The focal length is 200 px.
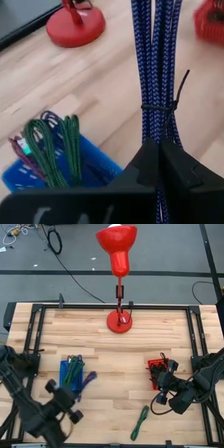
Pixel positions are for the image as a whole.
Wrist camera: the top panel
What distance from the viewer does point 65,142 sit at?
0.286 m

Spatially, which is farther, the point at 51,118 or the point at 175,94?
the point at 175,94

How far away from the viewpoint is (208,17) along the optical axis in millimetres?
390

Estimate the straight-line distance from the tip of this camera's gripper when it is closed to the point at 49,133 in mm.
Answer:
211

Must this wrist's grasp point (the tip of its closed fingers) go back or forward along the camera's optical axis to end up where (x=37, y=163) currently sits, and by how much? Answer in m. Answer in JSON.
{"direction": "forward", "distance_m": 0.177}

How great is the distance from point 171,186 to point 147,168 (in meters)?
0.015

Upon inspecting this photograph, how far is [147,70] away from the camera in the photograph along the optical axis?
0.109 m

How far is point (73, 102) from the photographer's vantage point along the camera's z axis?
41.3 centimetres

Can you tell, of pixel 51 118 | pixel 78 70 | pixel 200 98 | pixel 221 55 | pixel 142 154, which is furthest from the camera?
pixel 78 70

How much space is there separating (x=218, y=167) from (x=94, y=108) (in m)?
0.241

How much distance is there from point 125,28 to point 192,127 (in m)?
0.301

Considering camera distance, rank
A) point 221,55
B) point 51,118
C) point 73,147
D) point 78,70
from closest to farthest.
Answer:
point 73,147 → point 51,118 → point 221,55 → point 78,70

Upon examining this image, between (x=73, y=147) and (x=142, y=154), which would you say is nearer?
(x=142, y=154)

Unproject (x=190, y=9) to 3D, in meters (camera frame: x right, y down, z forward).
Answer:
(0.195, -0.257, 0.483)

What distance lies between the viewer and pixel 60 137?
29.5cm

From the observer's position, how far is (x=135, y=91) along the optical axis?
393 mm

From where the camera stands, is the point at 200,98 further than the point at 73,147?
Yes

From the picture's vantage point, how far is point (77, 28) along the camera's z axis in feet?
1.600

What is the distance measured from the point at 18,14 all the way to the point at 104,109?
0.428 m

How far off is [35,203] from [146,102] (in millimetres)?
82

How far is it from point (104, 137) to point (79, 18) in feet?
0.982

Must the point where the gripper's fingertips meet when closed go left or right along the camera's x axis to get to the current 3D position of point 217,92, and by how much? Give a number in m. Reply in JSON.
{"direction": "right", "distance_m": 0.170}

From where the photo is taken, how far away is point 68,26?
49.5 centimetres

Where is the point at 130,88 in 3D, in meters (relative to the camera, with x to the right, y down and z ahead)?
(0.037, -0.046, 0.400)

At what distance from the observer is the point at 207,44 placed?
41.4 cm

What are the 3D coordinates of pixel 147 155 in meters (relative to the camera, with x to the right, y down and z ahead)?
(0.015, 0.018, 0.081)

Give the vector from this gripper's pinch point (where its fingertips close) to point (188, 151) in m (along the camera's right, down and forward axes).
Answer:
(0.097, 0.043, 0.205)
